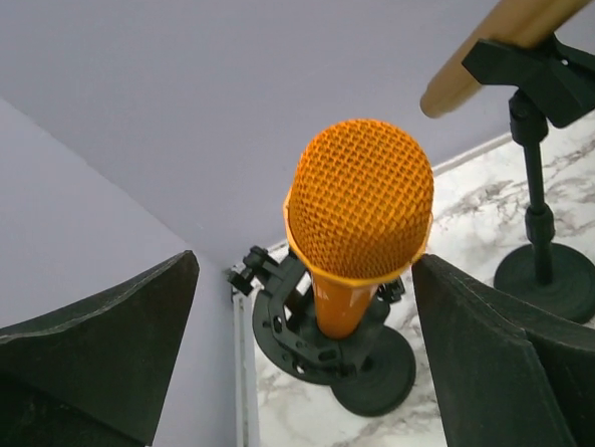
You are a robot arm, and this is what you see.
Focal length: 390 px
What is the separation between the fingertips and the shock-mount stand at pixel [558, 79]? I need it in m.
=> 0.183
